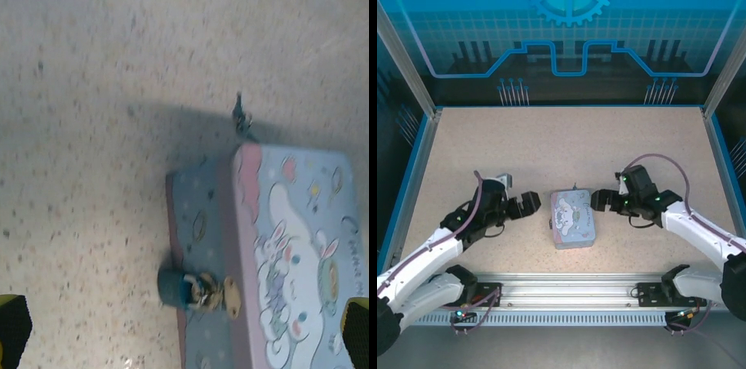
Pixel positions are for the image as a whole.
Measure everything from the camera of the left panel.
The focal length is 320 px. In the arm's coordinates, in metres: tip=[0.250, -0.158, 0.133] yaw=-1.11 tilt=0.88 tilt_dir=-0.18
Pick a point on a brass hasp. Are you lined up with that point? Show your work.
Brass hasp: pixel (232, 296)
Where the gripper would land, going straight down: (66, 283)
Error right in the picture ≈ 0.074 m
Error up in the picture ≈ -0.004 m
Picture right, in the arm's axes = (cos(yaw), sin(yaw)) = (cos(-1.11), sin(-1.11)) = (0.445, -0.896)
Picture up, in the arm's axes = (-sin(yaw), cos(yaw)) = (0.896, 0.445)
Move = error right × picture right + error up × picture up = 0.074 × (0.445, -0.896) + (-0.004) × (0.896, 0.445) = (0.029, -0.068) m
New position = tip + move = (0.250, -0.158) + (0.029, -0.068) = (0.279, -0.226) m
Length of the move = √(0.029² + (-0.068)²) = 0.074 m
Lined up (within 0.02 m)? 0.074 ≥ 0.02, so no
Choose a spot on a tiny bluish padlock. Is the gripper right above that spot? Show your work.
Tiny bluish padlock: pixel (180, 290)
Where the gripper would land, going straight down: (66, 283)
Error right in the picture ≈ 0.066 m
Error up in the picture ≈ -0.005 m
Picture right, in the arm's axes = (cos(yaw), sin(yaw)) = (cos(-1.11), sin(-1.11)) = (0.445, -0.896)
Picture up, in the arm's axes = (-sin(yaw), cos(yaw)) = (0.896, 0.445)
Move = error right × picture right + error up × picture up = 0.066 × (0.445, -0.896) + (-0.005) × (0.896, 0.445) = (0.025, -0.061) m
New position = tip + move = (0.250, -0.158) + (0.025, -0.061) = (0.275, -0.219) m
Length of the move = √(0.025² + (-0.061)²) = 0.066 m
Lined up (within 0.02 m)? 0.066 ≥ 0.02, so no
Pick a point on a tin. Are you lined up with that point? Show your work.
Tin: pixel (285, 261)
Where the gripper would land, going straight down: (66, 283)
Error right in the picture ≈ 0.106 m
Error up in the picture ≈ 0.014 m
Picture right, in the arm's axes = (cos(yaw), sin(yaw)) = (cos(-1.11), sin(-1.11)) = (0.445, -0.896)
Picture up, in the arm's axes = (-sin(yaw), cos(yaw)) = (0.896, 0.445)
Move = error right × picture right + error up × picture up = 0.106 × (0.445, -0.896) + 0.014 × (0.896, 0.445) = (0.060, -0.089) m
New position = tip + move = (0.250, -0.158) + (0.060, -0.089) = (0.310, -0.247) m
Length of the move = √(0.060² + (-0.089)²) = 0.107 m
Lined up (within 0.02 m)? 0.107 ≥ 0.02, so no
